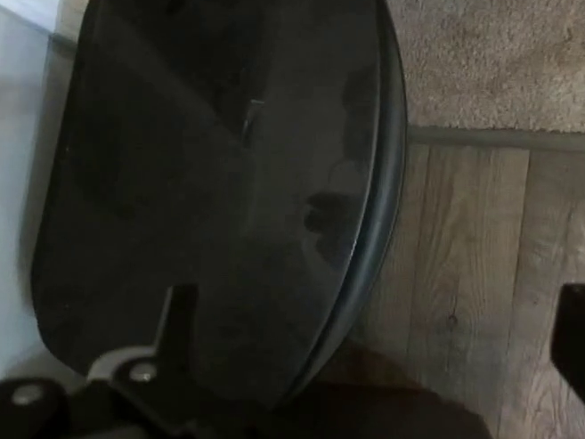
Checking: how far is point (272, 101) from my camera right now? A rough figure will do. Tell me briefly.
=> Point (272, 101) sits about 52 cm away.
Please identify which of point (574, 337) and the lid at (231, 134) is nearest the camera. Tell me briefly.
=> point (574, 337)
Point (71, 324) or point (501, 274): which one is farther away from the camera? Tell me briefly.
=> Point (501, 274) is the more distant one.
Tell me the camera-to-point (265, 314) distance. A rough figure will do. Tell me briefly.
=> Estimated at 51 cm.
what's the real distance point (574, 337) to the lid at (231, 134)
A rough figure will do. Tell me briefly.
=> Estimated: 40 cm.
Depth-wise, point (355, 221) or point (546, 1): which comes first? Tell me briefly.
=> Point (355, 221) sits closer.
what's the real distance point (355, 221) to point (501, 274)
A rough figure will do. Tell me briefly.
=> It comes to 62 cm.
